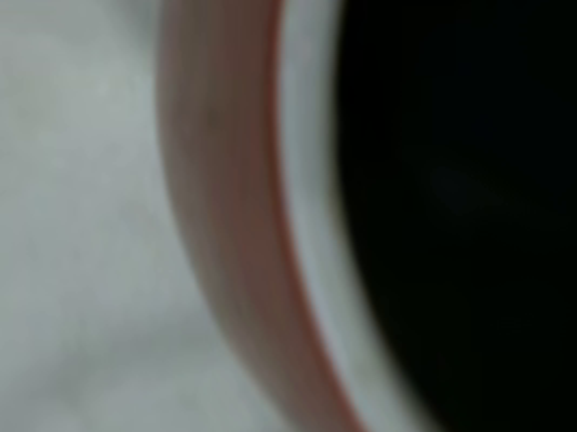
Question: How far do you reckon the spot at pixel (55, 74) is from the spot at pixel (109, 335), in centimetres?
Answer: approx. 3.7cm

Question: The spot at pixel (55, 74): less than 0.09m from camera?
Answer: no

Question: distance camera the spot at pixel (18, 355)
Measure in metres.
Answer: approx. 0.183m

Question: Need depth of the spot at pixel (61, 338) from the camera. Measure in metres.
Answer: approx. 0.184m

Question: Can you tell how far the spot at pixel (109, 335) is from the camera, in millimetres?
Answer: approx. 185mm

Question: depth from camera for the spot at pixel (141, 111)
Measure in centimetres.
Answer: approx. 18.3cm

